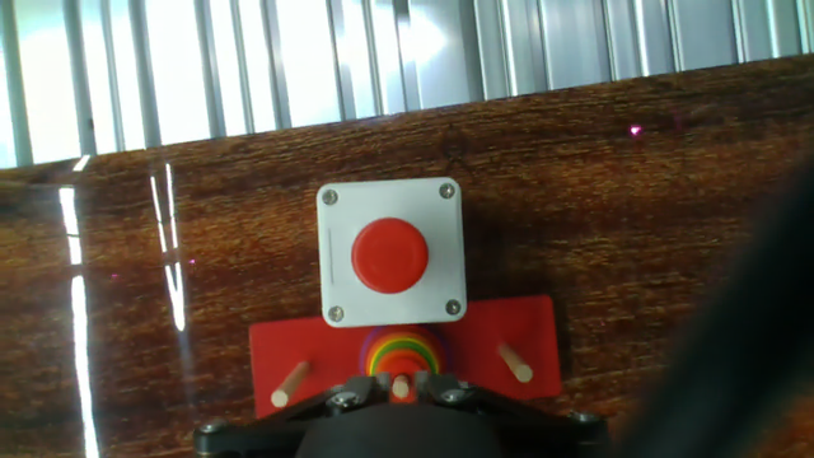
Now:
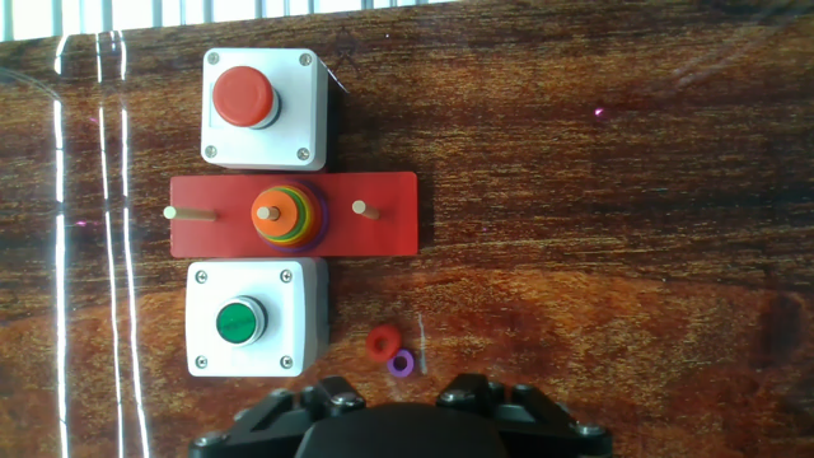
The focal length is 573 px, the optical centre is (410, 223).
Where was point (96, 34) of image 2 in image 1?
[140, 151]
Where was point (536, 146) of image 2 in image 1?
[693, 250]
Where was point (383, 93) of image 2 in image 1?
[505, 199]
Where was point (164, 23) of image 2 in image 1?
[225, 131]
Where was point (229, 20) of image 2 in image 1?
[308, 123]
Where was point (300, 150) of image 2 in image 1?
[449, 303]
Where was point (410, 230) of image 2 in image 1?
[556, 364]
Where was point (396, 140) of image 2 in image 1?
[525, 253]
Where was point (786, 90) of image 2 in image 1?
out of view
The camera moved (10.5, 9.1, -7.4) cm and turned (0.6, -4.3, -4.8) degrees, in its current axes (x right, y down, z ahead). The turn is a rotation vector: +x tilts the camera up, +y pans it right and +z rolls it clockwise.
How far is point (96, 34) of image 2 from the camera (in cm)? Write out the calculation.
In image 1: (140, 151)
Lens distortion: small
Without the rotation = (140, 151) rotated by (-0.6, 4.3, 4.8) degrees = (198, 139)
Disparity in y = 139 - 34 = 105 px
Pixels from centre = 139 - 223 = -84 px
Depth = (focal length * move down - pixels from centre * move ahead) / disparity = (573 * 9.1 - (-84) * (-7.4)) / 105 = (5214.3 - 621.6) / 105 = 4592.7 / 105 = 43.7 cm
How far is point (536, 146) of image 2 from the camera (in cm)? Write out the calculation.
In image 1: (693, 250)
Lens distortion: small
Without the rotation = (693, 250) rotated by (-0.6, 4.3, 4.8) degrees = (745, 284)
Disparity in x = 745 - 536 = 209 px
Pixels from centre = 745 - 410 = 335 px
Depth = (focal length * move right - pixels from centre * move ahead) / disparity = (573 * 10.5 - 335 * (-7.4)) / 209 = (6016.5 - (-2479)) / 209 = 8495.5 / 209 = 40.6 cm
